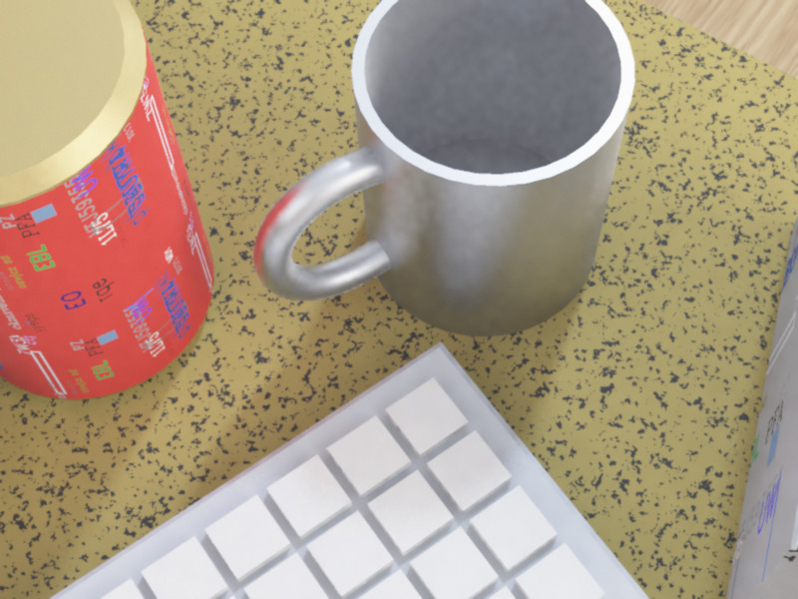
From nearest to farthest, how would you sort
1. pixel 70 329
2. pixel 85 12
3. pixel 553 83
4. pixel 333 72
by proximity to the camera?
pixel 85 12 < pixel 70 329 < pixel 553 83 < pixel 333 72

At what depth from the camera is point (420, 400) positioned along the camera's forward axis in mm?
346

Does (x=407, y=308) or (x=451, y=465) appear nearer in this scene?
(x=451, y=465)

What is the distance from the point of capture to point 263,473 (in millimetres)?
340

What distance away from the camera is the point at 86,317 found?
0.323m

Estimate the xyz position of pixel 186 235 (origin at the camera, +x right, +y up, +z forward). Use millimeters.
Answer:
(-56, 17, 339)

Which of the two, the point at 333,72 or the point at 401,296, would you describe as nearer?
the point at 401,296

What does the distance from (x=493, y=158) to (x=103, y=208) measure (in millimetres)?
145

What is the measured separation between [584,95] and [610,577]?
131 millimetres

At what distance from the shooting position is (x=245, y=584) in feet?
1.072

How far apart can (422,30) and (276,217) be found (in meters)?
0.070

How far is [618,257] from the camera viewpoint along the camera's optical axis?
1.261 ft

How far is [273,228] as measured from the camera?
0.318m

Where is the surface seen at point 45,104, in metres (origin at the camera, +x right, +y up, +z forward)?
(-0.077, 0.043, 0.280)

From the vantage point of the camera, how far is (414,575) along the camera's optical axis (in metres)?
0.327

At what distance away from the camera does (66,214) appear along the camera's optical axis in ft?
0.933

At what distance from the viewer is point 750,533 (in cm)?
32.2

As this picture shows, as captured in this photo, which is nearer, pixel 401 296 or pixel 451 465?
pixel 451 465

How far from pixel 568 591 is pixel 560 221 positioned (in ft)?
0.305

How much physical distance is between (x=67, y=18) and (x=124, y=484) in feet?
0.432

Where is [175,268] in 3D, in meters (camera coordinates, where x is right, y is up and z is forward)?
(-0.059, 0.008, 0.338)

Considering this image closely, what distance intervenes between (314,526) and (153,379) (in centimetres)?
7.2

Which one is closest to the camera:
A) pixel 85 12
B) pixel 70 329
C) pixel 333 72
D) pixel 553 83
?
pixel 85 12
